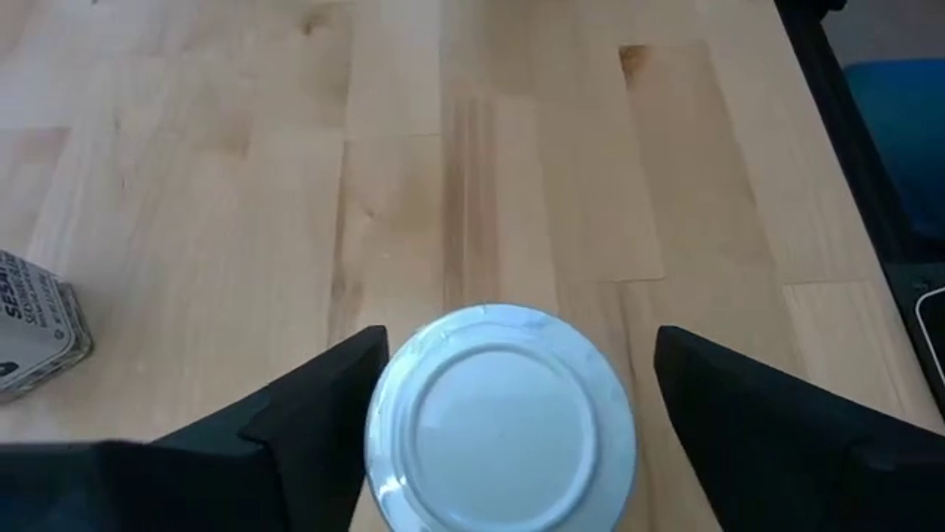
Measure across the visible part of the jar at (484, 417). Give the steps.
Physical span ≈ 4.2 cm
Opposite edges: (366, 417), (632, 417)
Apparent span = 632 - 366 = 266 px
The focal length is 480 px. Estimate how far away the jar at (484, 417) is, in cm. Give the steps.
Distance = focal length · physical span / apparent span = 480 · 4.2 / 266 = 7.6 cm
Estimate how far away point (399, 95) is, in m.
0.24
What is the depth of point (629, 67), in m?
0.24
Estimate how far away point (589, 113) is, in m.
0.23
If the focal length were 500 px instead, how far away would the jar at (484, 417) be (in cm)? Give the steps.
Distance = focal length · physical span / apparent span = 500 · 4.2 / 266 = 7.9 cm
